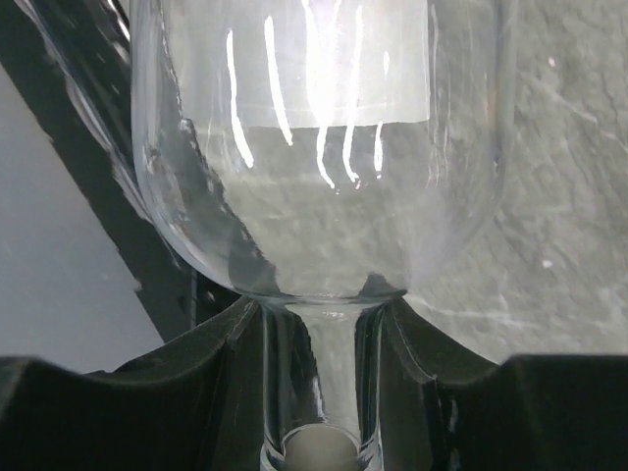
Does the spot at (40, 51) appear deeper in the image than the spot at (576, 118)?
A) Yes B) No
A) Yes

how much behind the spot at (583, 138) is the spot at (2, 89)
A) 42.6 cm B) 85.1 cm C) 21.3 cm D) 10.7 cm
D) 10.7 cm

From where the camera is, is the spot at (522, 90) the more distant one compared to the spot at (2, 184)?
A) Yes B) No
B) No

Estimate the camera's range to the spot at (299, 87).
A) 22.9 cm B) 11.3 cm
B) 11.3 cm

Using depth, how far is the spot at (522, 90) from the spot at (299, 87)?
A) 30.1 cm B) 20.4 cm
B) 20.4 cm

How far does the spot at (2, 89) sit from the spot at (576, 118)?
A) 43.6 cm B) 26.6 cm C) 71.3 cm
A) 43.6 cm

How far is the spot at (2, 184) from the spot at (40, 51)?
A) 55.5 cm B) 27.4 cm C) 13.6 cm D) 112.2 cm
C) 13.6 cm

